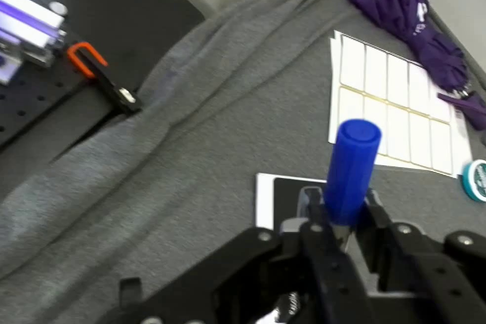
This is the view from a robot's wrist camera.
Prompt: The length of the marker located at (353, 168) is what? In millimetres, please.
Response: around 47 millimetres

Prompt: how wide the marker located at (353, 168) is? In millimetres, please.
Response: around 17 millimetres

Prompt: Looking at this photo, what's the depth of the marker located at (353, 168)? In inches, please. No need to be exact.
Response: around 5 inches

